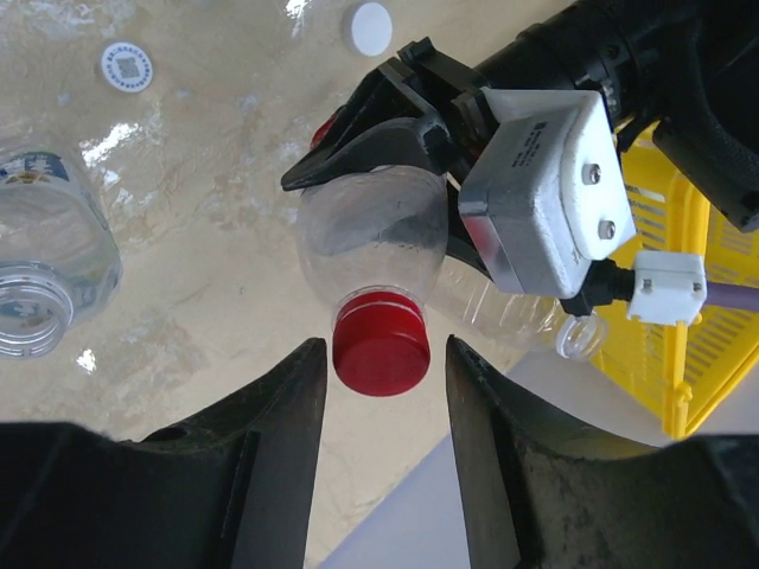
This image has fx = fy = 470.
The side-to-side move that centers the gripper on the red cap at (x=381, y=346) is 0.1 centimetres left.
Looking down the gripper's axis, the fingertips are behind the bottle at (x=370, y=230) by 5.0 centimetres.
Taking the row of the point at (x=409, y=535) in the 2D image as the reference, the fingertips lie above it.
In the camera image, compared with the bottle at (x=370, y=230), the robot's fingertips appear lower.
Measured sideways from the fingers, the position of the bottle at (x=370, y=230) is 0.6 centimetres left.
